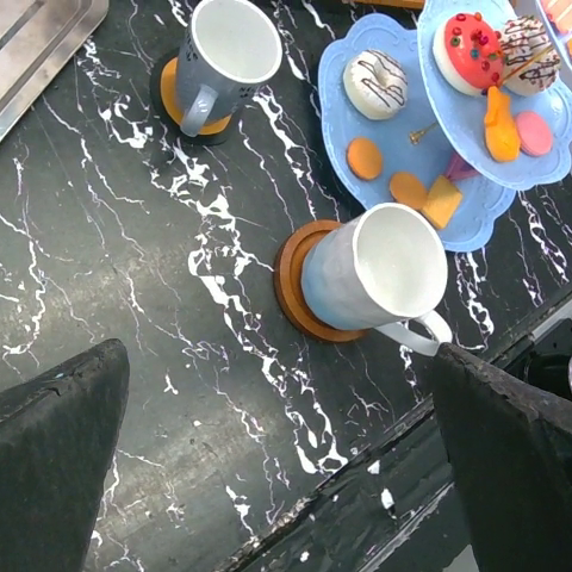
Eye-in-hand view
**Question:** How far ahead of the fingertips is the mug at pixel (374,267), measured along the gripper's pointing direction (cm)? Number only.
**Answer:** 18

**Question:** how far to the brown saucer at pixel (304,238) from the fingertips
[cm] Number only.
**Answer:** 31

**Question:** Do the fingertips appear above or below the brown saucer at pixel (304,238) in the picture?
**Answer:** below

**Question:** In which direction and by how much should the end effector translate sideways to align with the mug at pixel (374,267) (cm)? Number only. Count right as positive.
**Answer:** +7

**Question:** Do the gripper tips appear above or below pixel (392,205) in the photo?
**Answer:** below

